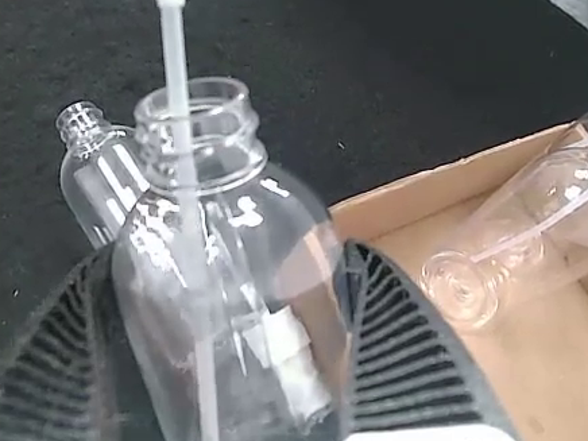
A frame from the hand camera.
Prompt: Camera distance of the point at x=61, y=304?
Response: The depth of the point at x=61, y=304 is 11.5cm.

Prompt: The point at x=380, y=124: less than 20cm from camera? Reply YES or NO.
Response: NO.

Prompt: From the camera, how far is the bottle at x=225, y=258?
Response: From the viewpoint of this photo, the bottle at x=225, y=258 is 12.1cm away.

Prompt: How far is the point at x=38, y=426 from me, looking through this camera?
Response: In camera coordinates, the point at x=38, y=426 has a depth of 8.9cm.

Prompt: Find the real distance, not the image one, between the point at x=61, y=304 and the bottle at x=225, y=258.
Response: Going straight from the point at x=61, y=304 to the bottle at x=225, y=258 covers 3.2cm.

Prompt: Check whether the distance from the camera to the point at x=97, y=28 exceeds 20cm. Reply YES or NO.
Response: YES.

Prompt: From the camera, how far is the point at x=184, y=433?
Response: The estimated depth of the point at x=184, y=433 from the camera is 13.0cm.

